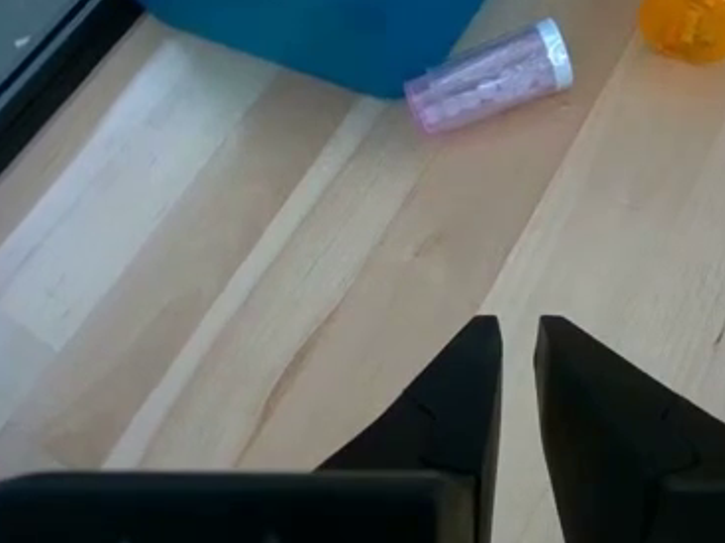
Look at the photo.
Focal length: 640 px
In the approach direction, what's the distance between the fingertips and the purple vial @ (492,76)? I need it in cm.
15.5 centimeters.
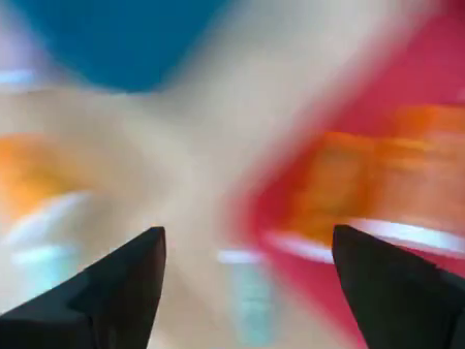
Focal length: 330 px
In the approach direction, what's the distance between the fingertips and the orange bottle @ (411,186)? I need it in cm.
9.7 centimeters.
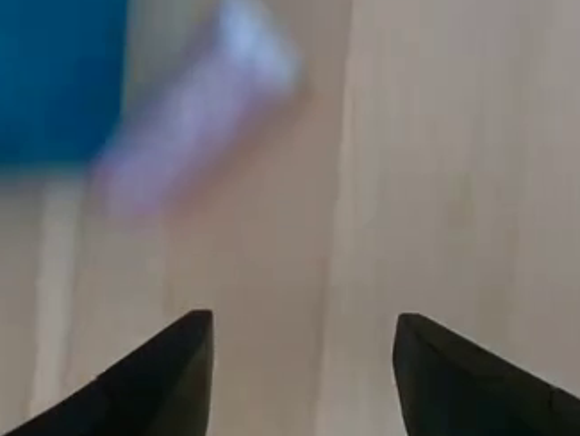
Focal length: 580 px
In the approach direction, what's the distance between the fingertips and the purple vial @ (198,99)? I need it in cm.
5.4 centimeters.
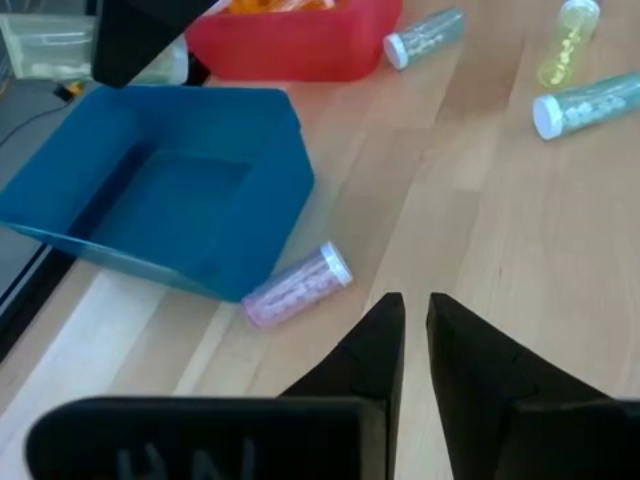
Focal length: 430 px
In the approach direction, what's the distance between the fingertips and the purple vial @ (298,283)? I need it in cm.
12.5 centimeters.
